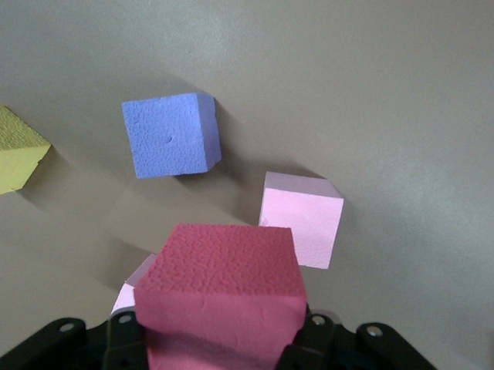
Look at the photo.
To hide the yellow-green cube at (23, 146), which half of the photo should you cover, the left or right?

left

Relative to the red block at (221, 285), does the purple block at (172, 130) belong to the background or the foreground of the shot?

the background

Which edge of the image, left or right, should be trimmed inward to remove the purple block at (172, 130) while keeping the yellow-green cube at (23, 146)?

right

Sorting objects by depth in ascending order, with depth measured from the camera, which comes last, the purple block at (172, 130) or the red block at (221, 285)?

the purple block

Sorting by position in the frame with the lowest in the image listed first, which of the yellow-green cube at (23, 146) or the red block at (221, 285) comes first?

the red block

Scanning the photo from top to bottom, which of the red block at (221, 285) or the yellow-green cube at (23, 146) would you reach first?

the yellow-green cube

